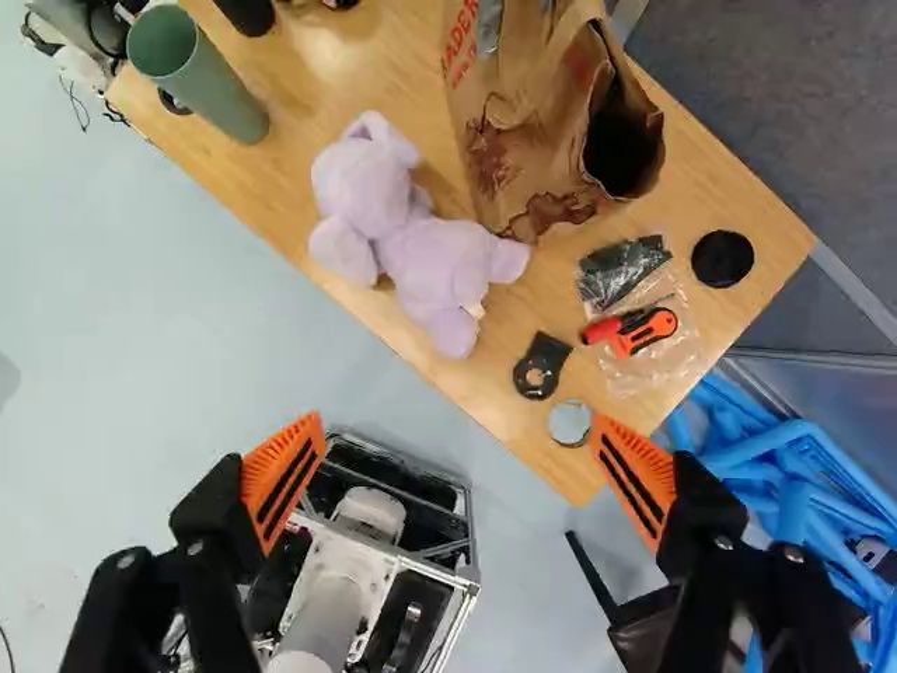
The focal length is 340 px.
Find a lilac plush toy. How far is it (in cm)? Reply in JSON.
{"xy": [405, 240], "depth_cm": 42.2}
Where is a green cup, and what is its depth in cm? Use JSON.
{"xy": [205, 86], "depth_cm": 39.3}
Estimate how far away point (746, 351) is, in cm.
104.3
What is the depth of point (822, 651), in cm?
7.4
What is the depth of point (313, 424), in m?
0.17
